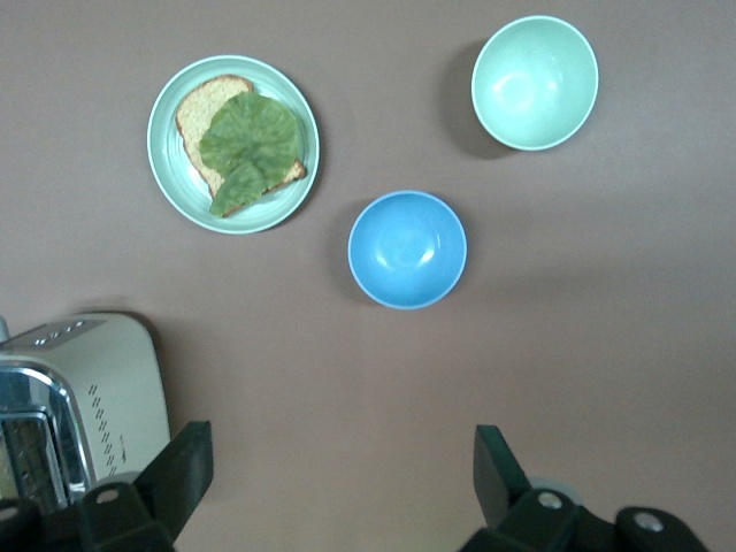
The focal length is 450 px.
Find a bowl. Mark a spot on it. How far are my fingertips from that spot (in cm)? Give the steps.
Where the fingertips would meet: at (343, 449), depth ≈ 16.4 cm
Bowl: at (535, 71), depth ≈ 50.4 cm
Forward = object depth - fingertip depth = 50.4 - 16.4 = 34.0 cm
Right of the fingertips ≈ 19.7 cm
Down from the fingertips ≈ -30.0 cm
Total distance = √(forward² + right² + down²) = √(34.0² + 19.7² + (-30.0)²) = 49.4 cm
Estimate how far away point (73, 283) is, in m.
0.57
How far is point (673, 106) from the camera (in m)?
0.53
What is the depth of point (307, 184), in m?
0.52
